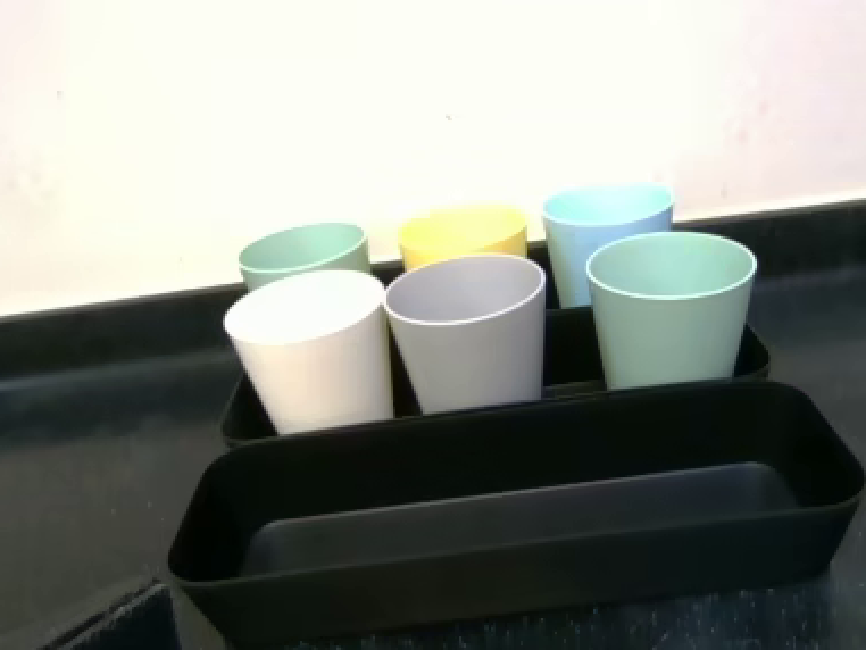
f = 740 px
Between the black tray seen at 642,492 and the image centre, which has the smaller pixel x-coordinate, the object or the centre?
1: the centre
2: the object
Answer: 1: the centre
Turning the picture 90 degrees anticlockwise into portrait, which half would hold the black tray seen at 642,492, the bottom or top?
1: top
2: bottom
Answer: 1: top
